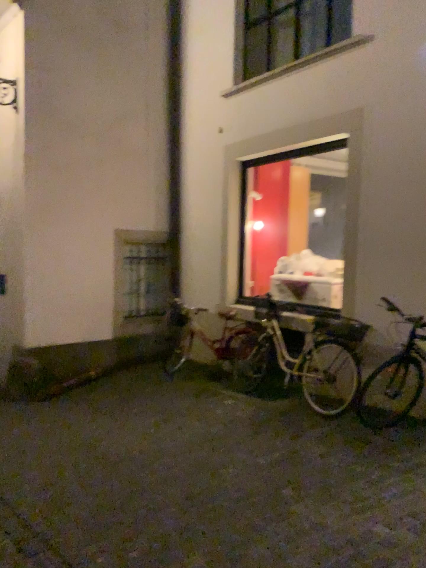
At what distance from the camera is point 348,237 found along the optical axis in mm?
4703

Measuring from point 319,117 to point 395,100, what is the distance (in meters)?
0.82

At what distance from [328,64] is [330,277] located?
2.15m

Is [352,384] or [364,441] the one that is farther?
[352,384]

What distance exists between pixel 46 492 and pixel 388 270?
10.9ft

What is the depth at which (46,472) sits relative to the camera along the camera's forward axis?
356cm

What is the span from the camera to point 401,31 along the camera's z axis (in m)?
4.19

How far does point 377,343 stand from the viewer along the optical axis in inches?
174

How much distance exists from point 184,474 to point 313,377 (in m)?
1.89

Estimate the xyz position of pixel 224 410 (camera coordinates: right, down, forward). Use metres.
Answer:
(0.12, 1.33, 4.78)

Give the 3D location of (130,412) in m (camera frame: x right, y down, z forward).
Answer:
(-0.84, 1.40, 4.95)

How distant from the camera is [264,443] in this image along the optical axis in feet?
12.7

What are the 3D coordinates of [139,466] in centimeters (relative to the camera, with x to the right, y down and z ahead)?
(-54, 141, 356)

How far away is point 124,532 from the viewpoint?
8.70 feet

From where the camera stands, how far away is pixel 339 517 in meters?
2.69

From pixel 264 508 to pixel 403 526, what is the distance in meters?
0.77

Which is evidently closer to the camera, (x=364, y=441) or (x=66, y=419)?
(x=364, y=441)

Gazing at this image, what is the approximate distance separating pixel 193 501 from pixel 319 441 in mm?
1316

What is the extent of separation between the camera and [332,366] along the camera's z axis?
4.64m

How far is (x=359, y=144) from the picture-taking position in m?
4.55
